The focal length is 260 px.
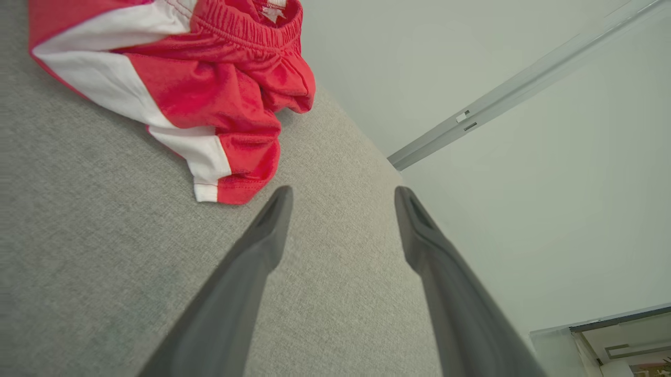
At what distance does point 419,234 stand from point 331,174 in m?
0.199

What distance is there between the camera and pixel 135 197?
5.59 inches

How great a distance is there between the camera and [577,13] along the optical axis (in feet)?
1.510

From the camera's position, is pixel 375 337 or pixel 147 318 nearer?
pixel 147 318

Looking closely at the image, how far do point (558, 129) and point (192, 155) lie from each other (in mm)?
777

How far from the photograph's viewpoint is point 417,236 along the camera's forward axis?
0.276 feet

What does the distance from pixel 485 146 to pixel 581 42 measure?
285 mm

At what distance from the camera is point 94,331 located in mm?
109

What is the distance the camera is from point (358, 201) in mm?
292

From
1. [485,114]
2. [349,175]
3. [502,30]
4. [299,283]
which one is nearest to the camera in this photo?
[299,283]

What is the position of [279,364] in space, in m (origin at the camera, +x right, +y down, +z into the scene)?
(-0.034, 0.114, 0.156)

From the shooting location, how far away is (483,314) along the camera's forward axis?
0.061m

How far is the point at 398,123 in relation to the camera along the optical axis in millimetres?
695

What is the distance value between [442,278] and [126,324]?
0.144 m

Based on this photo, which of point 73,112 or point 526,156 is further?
point 526,156

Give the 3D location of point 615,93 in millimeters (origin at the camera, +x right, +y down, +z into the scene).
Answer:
(609, -191, 518)

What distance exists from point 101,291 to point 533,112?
2.589 ft

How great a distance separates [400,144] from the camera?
0.735 m

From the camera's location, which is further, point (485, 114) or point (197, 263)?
point (485, 114)

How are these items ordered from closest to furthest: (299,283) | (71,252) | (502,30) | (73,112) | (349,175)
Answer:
(71,252) < (73,112) < (299,283) < (349,175) < (502,30)

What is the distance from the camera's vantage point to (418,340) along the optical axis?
253 mm

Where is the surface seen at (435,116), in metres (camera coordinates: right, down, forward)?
(0.262, -0.169, 0.660)

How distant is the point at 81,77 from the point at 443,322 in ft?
0.652
